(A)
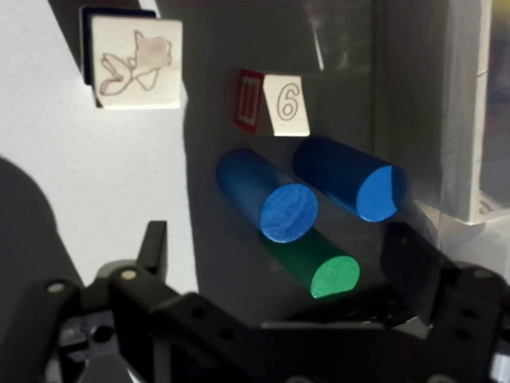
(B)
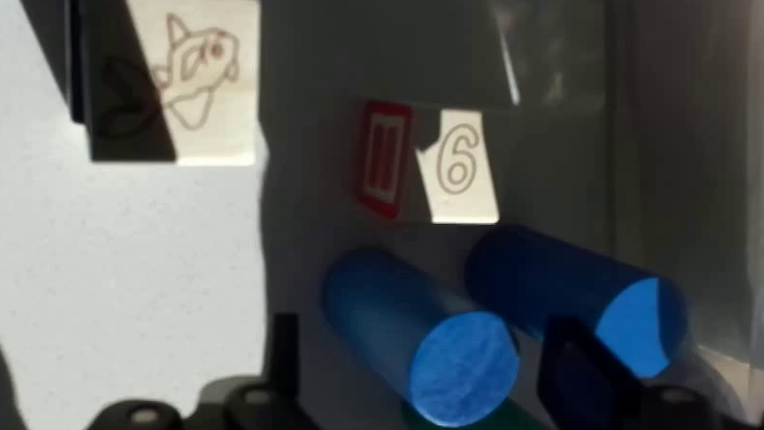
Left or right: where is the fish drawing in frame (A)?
left
